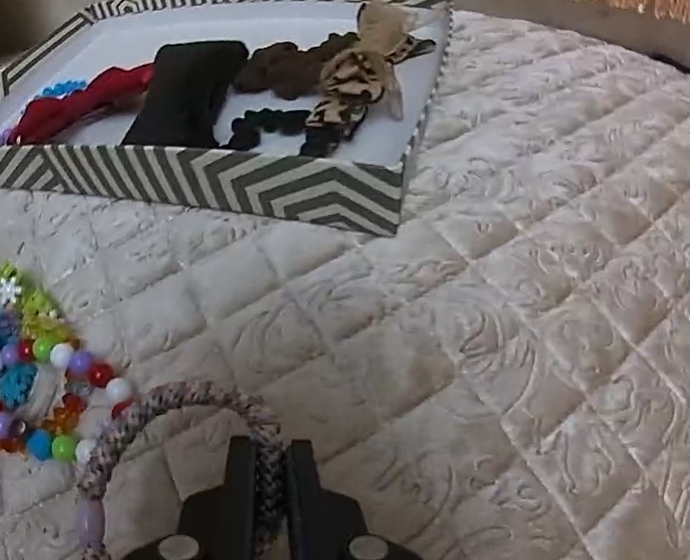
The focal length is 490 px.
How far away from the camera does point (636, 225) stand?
0.200 meters

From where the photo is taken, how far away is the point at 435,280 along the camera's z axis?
0.186 meters

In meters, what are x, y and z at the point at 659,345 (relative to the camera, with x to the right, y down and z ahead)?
(0.124, 0.022, 0.162)

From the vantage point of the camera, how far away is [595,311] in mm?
173

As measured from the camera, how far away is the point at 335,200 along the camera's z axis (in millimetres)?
190

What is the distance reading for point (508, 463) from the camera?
139 millimetres

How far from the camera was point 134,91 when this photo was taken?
0.251 metres

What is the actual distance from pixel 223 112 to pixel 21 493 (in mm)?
225

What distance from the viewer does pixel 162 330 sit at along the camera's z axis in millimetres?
178

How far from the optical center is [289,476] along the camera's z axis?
0.323ft

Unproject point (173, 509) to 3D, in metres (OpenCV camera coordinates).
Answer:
(-0.051, 0.070, 0.132)

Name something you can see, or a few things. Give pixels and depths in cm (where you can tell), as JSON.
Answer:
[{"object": "woven bracelet", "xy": [170, 401]}, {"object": "striped tray", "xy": [205, 184], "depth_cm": 20.2}]

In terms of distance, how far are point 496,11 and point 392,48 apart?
15.8 cm

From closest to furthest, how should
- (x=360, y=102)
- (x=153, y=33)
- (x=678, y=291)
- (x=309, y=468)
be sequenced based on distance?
(x=309, y=468) < (x=678, y=291) < (x=360, y=102) < (x=153, y=33)

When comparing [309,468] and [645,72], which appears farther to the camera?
[645,72]

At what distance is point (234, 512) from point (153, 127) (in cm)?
19.3

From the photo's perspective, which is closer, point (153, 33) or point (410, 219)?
point (410, 219)

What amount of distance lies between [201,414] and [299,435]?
0.114 feet
